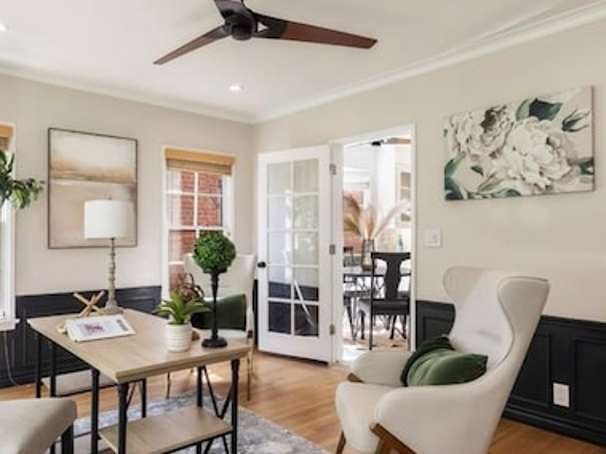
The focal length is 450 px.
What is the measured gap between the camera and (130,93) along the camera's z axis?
415 cm

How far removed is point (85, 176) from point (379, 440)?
3.30 metres

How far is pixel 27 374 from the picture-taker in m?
3.52

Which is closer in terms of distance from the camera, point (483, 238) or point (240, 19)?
point (240, 19)

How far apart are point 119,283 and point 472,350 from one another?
10.3 ft

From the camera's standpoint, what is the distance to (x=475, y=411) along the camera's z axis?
181 cm

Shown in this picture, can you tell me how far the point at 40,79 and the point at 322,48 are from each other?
2.31 metres

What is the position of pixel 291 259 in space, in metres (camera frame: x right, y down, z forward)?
(-0.12, 0.33, 4.53)

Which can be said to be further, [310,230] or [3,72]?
[310,230]

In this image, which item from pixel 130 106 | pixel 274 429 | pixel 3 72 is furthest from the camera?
pixel 130 106

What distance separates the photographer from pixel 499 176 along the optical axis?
10.3ft

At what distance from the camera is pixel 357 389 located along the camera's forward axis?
2.18 m

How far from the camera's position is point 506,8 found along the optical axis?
274cm

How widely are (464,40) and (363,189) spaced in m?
3.97

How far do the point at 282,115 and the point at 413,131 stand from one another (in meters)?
1.66

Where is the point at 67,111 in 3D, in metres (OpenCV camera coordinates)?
(-2.02, -0.99, 3.80)

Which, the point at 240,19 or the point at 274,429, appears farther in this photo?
the point at 274,429

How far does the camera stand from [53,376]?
7.42 feet

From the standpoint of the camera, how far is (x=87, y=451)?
223cm

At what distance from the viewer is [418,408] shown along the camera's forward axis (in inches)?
68.0

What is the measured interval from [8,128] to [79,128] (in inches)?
21.6

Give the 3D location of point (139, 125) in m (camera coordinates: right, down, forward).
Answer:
(-1.56, -0.97, 4.27)

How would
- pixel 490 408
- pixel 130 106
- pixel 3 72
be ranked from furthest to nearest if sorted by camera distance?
1. pixel 130 106
2. pixel 3 72
3. pixel 490 408
